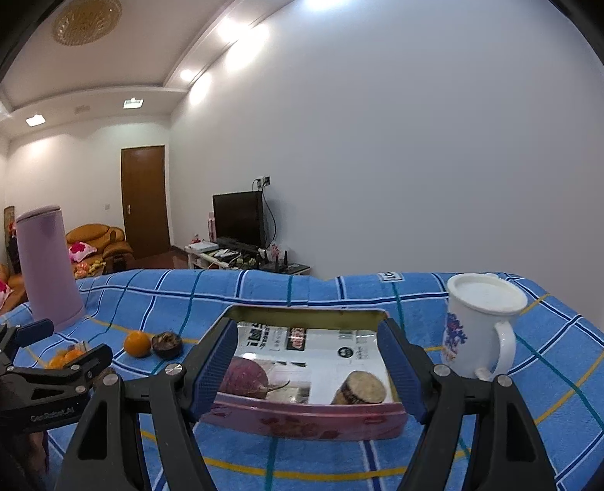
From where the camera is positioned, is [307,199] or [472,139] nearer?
[472,139]

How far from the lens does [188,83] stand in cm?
274.8

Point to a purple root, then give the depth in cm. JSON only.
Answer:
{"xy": [244, 377], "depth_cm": 17.0}

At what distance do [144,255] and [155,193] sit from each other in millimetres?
1163

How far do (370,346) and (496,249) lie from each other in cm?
100.3

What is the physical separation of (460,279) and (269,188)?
175.9 centimetres

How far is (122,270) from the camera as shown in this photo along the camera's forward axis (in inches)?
102.02

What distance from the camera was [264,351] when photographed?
0.876ft

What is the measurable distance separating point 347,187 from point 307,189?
31.7 centimetres

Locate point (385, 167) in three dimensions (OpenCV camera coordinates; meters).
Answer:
(0.447, -0.425, 1.181)

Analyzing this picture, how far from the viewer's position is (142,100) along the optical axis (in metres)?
2.73

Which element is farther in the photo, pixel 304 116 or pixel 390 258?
pixel 304 116

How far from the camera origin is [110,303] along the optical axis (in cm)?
32.9

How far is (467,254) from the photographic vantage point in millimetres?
945

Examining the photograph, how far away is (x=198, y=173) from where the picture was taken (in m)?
2.82

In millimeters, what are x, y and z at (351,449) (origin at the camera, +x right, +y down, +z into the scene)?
(39, 160, 133)

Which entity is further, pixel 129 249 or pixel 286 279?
pixel 129 249

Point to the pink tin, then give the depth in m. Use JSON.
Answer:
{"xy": [303, 418], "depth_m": 0.140}

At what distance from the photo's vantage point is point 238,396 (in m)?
0.15
